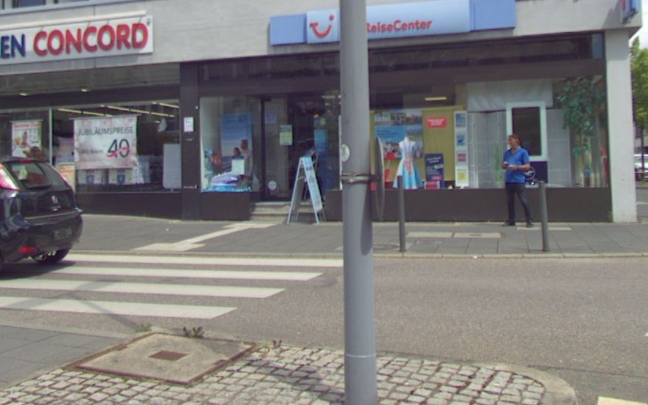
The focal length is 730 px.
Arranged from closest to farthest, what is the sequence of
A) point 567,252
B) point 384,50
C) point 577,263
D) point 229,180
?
point 577,263, point 567,252, point 384,50, point 229,180

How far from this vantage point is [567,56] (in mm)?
14094

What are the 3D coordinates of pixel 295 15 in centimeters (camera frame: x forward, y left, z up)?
(1500, 60, 380)

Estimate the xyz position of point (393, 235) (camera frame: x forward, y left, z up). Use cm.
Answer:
(1265, -116, -53)

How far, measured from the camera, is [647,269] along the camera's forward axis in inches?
346

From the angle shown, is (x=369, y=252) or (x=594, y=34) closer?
(x=369, y=252)

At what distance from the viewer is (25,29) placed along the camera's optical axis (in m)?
16.4

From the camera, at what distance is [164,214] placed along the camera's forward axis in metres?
16.2

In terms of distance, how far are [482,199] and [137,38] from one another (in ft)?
26.8

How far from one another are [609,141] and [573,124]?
760 mm

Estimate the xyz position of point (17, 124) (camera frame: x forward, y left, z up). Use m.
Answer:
(20.50, 8.89, 2.17)

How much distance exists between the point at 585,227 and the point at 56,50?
11879mm

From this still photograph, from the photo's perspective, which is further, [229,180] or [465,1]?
[229,180]

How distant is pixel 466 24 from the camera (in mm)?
14025

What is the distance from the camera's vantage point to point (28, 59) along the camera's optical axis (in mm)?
16661

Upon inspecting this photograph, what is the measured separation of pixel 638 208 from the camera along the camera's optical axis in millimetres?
13822

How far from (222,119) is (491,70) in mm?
6050

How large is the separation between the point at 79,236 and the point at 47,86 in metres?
11.6

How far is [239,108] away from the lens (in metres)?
18.5

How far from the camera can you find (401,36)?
14.4 meters

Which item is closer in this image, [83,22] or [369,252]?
[369,252]

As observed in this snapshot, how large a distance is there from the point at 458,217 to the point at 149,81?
8.13 meters

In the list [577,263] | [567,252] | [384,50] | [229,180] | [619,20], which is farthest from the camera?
[229,180]
